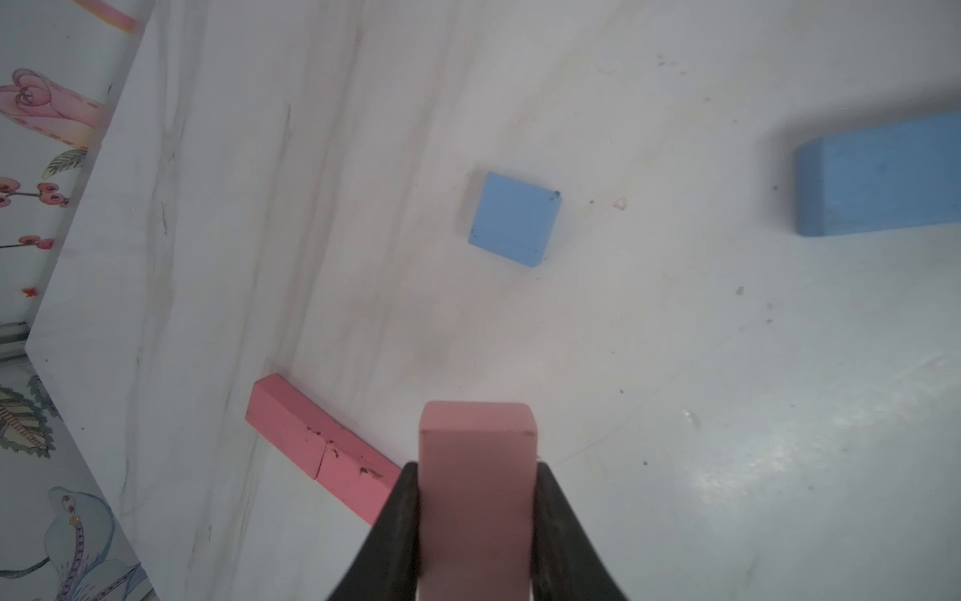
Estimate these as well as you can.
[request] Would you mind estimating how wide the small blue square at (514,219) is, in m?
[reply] 0.03 meters.
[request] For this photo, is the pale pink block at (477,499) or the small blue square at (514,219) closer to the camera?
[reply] The pale pink block.
